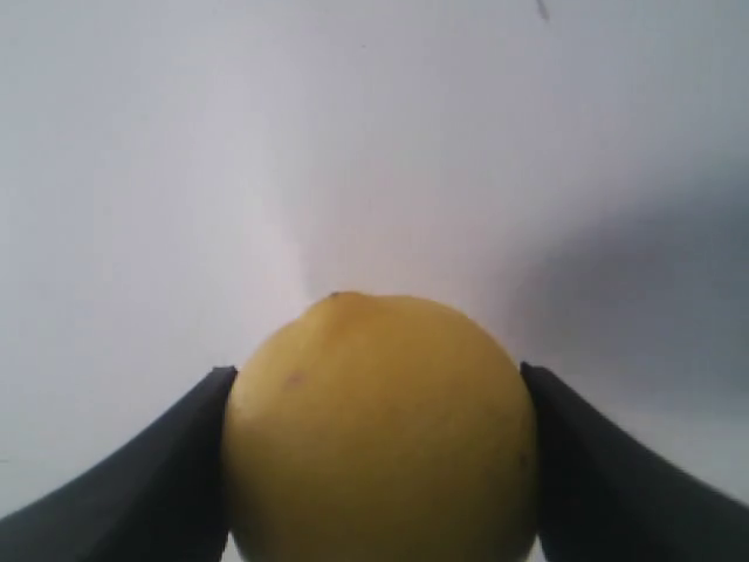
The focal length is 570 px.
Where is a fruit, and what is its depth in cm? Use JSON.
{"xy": [380, 422], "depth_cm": 8.4}
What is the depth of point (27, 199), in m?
0.155
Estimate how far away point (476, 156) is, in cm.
13.4
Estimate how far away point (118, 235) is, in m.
0.155
